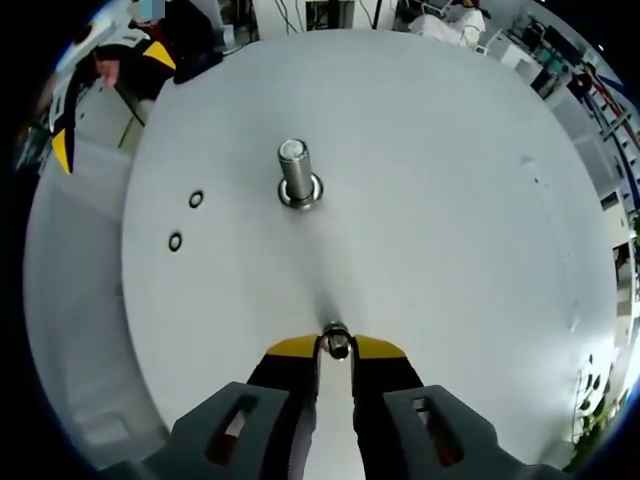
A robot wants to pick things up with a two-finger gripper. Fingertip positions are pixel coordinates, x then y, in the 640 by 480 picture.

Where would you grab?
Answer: [[267, 186], [328, 169]]

